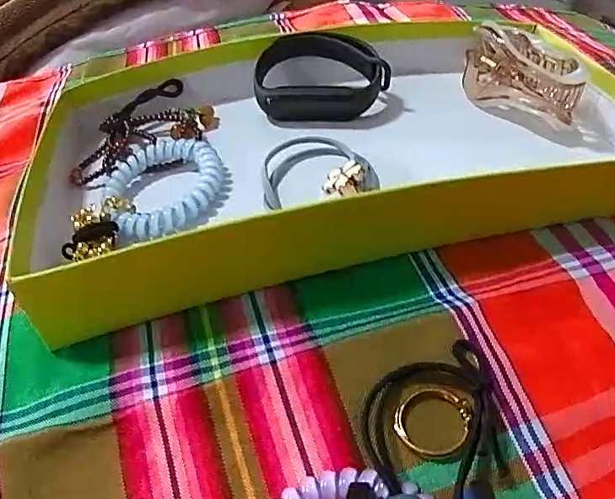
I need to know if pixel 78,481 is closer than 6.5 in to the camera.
Yes.
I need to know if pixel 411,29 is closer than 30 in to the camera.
Yes.
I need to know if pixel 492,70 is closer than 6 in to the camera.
No.
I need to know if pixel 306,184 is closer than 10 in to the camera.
Yes.
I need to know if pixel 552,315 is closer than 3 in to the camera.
No.
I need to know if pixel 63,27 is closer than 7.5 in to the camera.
No.
